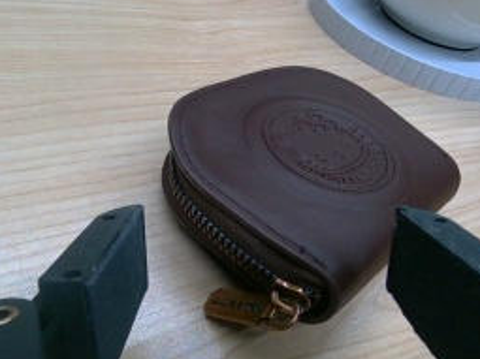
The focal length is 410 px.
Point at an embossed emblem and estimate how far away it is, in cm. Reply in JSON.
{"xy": [319, 141], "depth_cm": 14.5}
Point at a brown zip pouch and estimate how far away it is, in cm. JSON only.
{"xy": [298, 160], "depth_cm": 13.5}
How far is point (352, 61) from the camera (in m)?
0.252
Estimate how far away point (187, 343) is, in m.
0.119
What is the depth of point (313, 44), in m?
0.254
